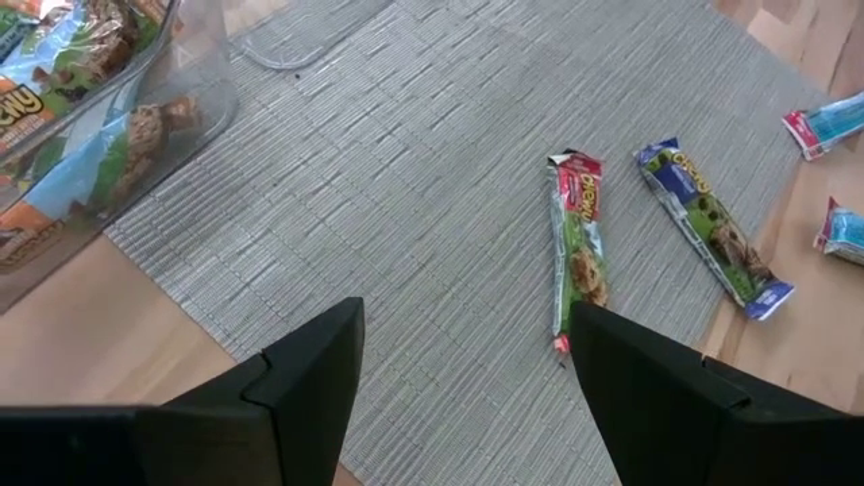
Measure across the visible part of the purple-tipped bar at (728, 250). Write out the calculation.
Real size ≈ 14.3 cm
Endpoints: (647, 146), (774, 309)
Size in pixels = sqrt((774 - 647)^2 + (309 - 146)^2) = 207 px
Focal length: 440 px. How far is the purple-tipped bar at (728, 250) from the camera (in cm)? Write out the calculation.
Depth = focal length * real size / size in pixels = 440 * 14.3 / 207 = 30.4 cm
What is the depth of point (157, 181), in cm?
26.5
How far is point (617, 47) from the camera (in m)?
0.38
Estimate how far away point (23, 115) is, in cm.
22.8
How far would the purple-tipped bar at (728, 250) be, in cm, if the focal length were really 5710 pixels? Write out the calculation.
Depth = focal length * real size / size in pixels = 5710 * 14.3 / 207 = 394.5 cm
